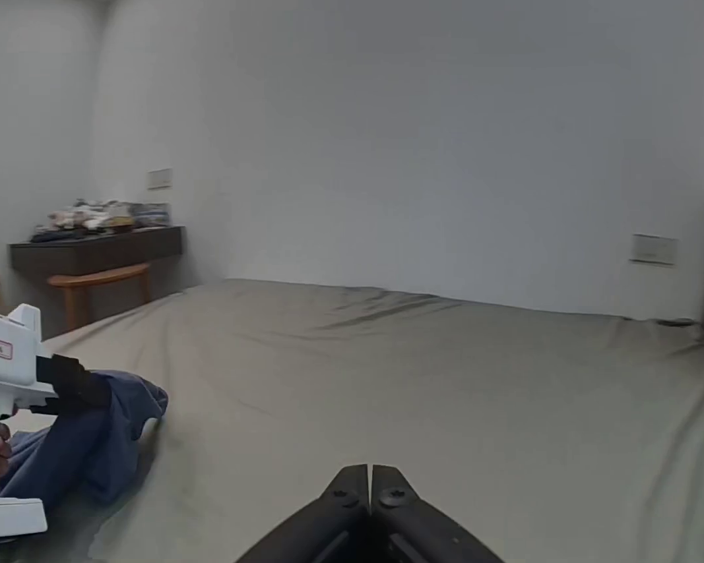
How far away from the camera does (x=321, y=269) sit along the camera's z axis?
4.783 feet

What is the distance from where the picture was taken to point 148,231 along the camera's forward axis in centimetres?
155.4

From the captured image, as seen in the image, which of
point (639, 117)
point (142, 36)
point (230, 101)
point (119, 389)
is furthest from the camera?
point (142, 36)

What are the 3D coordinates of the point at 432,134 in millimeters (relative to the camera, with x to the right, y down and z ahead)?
(272, -512, 1219)

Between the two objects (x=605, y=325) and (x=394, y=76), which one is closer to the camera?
(x=605, y=325)

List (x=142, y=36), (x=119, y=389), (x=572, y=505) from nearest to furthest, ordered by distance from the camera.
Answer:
1. (x=572, y=505)
2. (x=119, y=389)
3. (x=142, y=36)

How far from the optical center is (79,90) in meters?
1.795

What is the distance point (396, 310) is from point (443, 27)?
102.4 centimetres

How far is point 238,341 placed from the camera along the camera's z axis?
0.895m

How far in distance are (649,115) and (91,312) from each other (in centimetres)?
224.0

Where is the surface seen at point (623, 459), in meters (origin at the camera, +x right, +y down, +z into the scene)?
(0.394, 0.256, 0.406)

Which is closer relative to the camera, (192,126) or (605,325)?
(605,325)

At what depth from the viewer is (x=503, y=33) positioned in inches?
41.61

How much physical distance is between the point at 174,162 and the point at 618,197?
1.868m

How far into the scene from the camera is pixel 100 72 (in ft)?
5.762

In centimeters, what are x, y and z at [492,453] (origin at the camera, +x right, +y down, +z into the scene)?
(19.7, 24.2, 46.6)

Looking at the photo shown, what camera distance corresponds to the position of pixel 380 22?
1198 millimetres

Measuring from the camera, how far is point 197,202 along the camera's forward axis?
1.627 meters

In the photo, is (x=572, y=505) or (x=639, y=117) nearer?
(x=572, y=505)

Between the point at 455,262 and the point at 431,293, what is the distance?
14.0cm

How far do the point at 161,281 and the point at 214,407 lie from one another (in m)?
1.441

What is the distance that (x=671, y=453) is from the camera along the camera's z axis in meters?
0.389

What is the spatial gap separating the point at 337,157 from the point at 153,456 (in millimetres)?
1171
